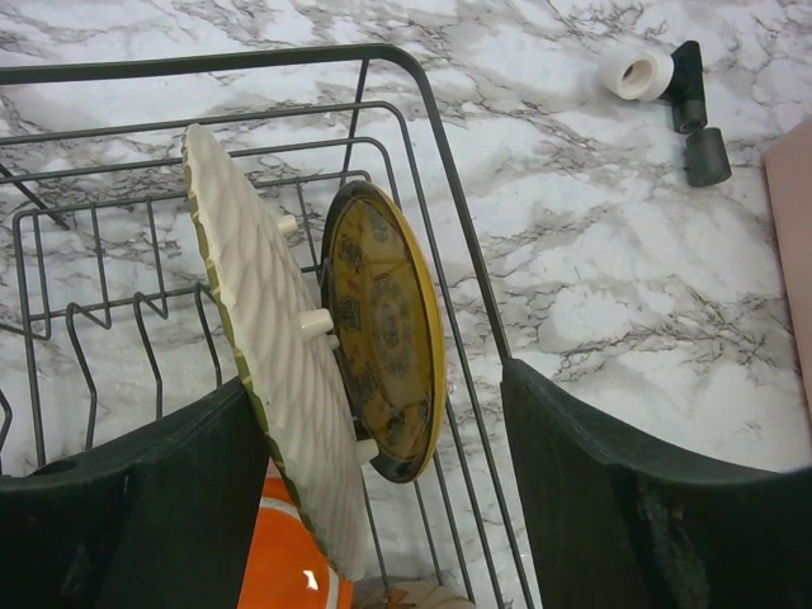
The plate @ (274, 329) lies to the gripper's left.
